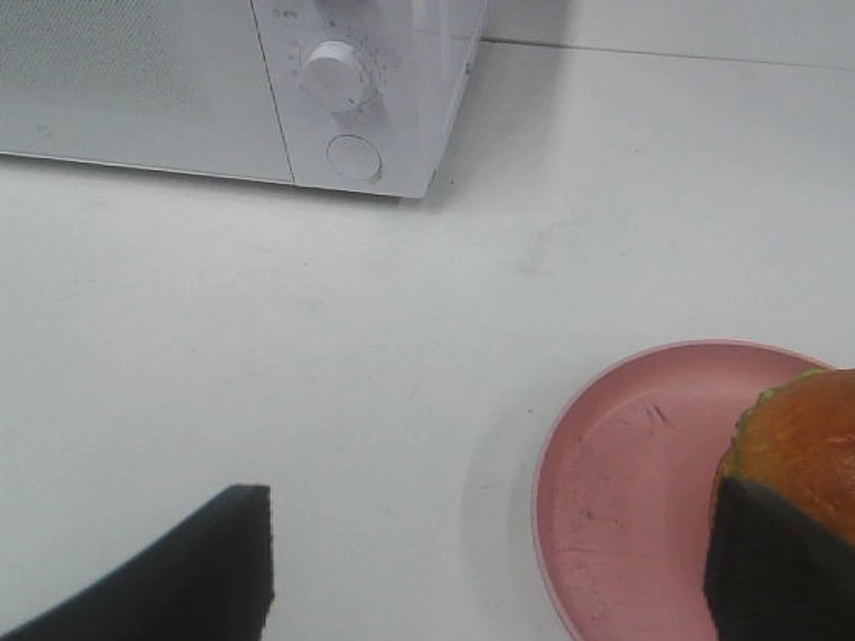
gripper-closest of the round pink plate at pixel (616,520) and the white box-shaped microwave oven: The round pink plate
range to the white round dial from gripper tips: 38 cm
the round button from gripper fingertips: 42 cm
